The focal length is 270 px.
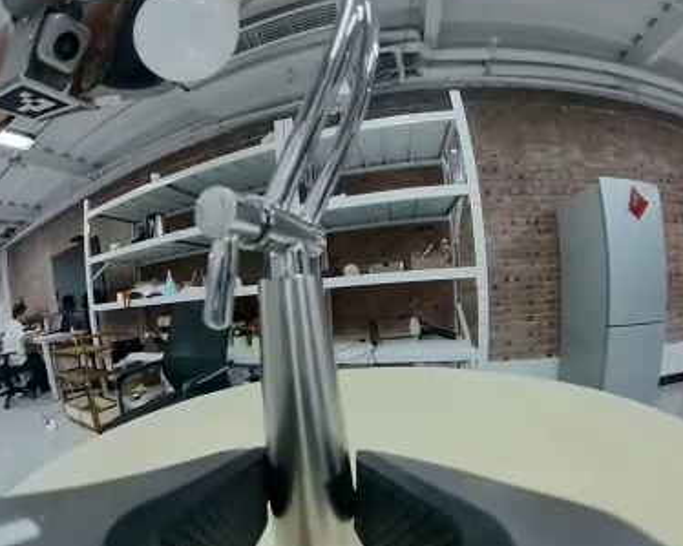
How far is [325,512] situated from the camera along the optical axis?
0.074 m

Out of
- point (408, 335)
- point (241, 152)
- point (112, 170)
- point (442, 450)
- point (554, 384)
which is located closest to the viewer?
point (442, 450)

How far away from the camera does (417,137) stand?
158.6 cm

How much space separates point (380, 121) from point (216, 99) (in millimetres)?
1338

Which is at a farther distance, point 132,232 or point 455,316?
point 132,232

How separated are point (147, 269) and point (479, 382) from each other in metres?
2.905

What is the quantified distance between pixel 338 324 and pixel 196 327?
105.3 cm

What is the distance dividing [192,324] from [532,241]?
2.311 m

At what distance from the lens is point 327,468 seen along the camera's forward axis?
3.09 inches

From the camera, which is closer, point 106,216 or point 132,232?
point 106,216

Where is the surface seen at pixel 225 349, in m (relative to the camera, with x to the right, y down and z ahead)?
(-0.573, 0.371, 1.241)

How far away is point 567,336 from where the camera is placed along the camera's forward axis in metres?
1.609

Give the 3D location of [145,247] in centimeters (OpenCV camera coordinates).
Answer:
(-136.5, -22.1, 166.4)

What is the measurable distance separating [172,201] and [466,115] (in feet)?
7.872

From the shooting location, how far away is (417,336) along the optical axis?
165.8cm

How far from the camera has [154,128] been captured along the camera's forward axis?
2351mm

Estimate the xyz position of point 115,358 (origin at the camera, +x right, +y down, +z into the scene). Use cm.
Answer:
(-205.9, 72.4, 194.0)

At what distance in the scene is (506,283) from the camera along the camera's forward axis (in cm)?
185.1

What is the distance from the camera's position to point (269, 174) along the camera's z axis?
1.888 m

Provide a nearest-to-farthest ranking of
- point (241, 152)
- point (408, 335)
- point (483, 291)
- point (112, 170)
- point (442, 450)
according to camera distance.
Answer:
point (442, 450)
point (483, 291)
point (241, 152)
point (408, 335)
point (112, 170)

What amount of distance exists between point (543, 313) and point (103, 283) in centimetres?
374.4

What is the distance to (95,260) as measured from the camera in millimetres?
1774
